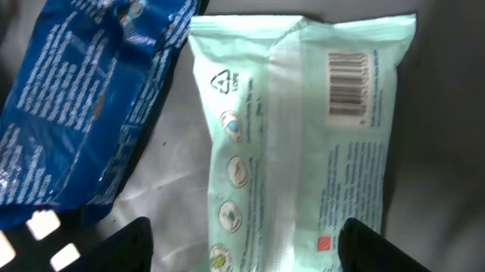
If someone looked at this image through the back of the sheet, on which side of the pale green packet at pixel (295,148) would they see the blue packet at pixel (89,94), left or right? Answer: right
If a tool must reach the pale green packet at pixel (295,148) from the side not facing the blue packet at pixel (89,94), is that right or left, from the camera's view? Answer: right
